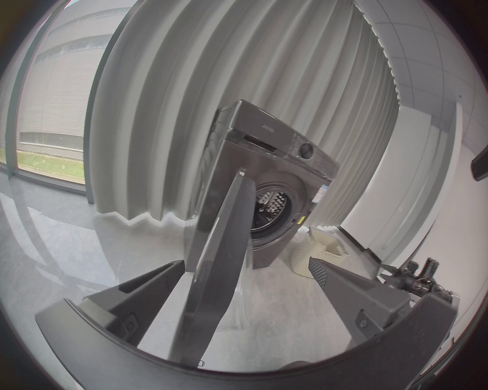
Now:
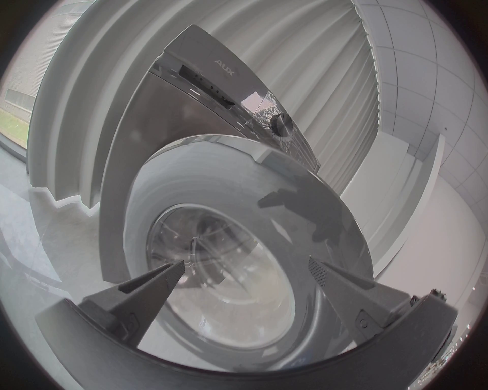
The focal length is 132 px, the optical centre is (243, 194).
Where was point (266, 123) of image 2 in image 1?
[296, 153]
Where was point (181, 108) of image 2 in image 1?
[248, 159]
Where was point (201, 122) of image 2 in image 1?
[260, 163]
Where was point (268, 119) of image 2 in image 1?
[297, 151]
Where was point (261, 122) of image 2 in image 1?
[293, 154]
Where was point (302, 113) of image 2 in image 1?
[321, 113]
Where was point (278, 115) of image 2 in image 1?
[303, 145]
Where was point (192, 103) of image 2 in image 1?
[255, 156]
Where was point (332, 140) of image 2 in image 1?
[353, 129]
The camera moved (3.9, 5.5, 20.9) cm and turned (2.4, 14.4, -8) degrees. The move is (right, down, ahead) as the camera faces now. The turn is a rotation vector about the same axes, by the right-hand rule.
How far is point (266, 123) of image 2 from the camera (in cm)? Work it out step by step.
In image 1: (296, 153)
Lens distortion: too large to triangulate
Depth by eye ≈ 27.6 cm
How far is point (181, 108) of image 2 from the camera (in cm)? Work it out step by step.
In image 1: (248, 159)
Lens distortion: too large to triangulate
Depth by eye ≈ 19.8 cm
